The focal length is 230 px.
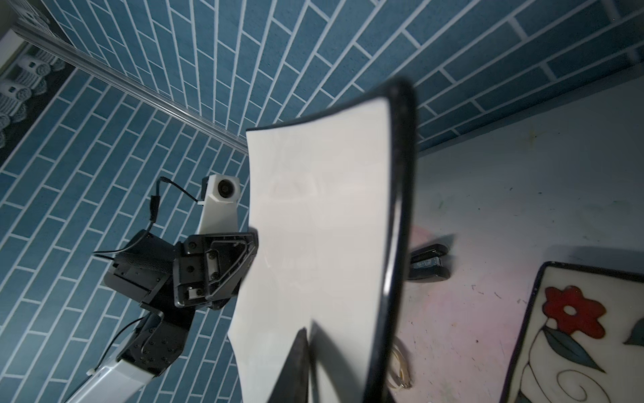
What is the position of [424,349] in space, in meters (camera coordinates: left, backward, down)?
(-0.147, -0.336, 0.194)

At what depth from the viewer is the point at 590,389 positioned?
0.183 m

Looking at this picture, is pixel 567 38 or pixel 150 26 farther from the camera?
pixel 150 26

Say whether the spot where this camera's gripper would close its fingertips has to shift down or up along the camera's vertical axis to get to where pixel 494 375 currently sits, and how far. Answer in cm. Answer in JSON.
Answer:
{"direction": "down", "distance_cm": 12.6}

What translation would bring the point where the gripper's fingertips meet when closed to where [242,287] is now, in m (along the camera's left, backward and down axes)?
(0.083, -0.132, 0.024)

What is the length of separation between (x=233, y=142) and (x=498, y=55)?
2.385 ft

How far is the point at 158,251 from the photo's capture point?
0.923ft

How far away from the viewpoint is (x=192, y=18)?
1.323ft

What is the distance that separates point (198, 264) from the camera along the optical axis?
9.01 inches

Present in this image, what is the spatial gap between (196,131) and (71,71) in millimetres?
318

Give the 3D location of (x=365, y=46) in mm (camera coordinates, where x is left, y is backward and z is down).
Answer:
(-63, -349, -232)

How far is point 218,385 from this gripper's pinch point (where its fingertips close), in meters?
0.837

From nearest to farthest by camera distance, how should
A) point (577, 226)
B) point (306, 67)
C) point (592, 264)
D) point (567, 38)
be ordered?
point (592, 264), point (577, 226), point (567, 38), point (306, 67)

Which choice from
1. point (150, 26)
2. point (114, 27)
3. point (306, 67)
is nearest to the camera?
point (306, 67)

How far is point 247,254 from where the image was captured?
0.695ft

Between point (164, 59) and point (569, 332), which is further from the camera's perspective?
point (164, 59)

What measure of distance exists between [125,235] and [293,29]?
0.676 meters

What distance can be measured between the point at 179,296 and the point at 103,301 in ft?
1.947

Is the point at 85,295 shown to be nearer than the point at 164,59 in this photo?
No

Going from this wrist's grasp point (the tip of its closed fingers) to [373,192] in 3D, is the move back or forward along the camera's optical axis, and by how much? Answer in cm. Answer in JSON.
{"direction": "back", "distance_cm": 3.8}

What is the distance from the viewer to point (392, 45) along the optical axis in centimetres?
33.5

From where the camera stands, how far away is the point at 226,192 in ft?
0.826

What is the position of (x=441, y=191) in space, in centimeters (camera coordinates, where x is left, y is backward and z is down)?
(-21.4, -41.6, -2.9)

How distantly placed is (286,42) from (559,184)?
437 mm

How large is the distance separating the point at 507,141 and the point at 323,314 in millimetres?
403

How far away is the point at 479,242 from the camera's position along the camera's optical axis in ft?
1.066

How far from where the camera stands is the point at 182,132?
28.31 inches
